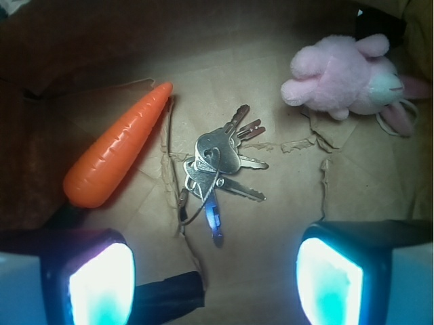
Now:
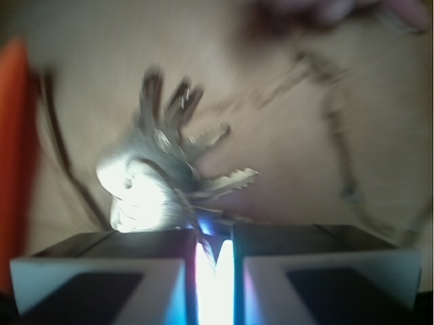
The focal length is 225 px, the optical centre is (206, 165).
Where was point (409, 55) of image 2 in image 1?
[386, 150]
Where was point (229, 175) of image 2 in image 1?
[252, 184]
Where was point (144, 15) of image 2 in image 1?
[236, 84]
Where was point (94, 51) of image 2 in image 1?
[203, 95]
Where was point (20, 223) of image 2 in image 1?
[131, 171]
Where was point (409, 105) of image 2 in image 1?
[375, 180]
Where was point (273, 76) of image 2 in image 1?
[295, 138]
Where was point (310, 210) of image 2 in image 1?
[292, 221]
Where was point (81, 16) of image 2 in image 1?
[202, 73]
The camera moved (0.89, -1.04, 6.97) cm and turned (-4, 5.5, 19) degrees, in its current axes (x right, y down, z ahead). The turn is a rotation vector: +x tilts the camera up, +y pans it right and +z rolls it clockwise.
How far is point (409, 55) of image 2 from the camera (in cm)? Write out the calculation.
Match in image 1: (386, 150)
Lens distortion: too large to triangulate
Depth by eye ≈ 8.9 cm
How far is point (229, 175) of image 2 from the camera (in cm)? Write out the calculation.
Match in image 1: (252, 184)
Lens distortion: small
Without the rotation = (252, 184) rotated by (4, -5.5, -19) degrees = (231, 156)
Parallax in y = 156 − 175 = -19 px
Pixels from centre = 156 − 165 = -9 px
Depth = (focal length × move down − pixels from centre × move ahead) / parallax = (225 × (-1.04) − (-9) × 6.97) / (-19) = (-234 − (-62.73)) / (-19) = -171.27 / (-19) = 9.0 cm
